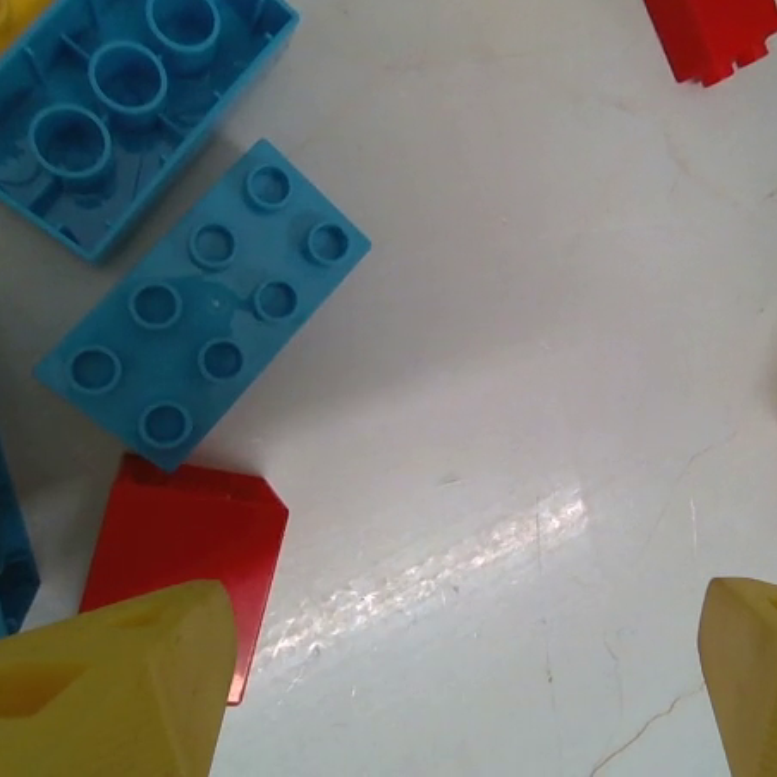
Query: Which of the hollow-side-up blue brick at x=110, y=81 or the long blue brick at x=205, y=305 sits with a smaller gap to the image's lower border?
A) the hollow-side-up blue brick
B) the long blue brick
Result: B) the long blue brick
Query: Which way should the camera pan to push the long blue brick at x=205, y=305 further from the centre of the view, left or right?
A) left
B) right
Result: B) right
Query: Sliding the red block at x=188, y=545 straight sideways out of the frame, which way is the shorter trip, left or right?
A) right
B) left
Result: B) left
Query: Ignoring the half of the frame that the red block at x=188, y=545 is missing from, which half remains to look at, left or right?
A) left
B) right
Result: A) left
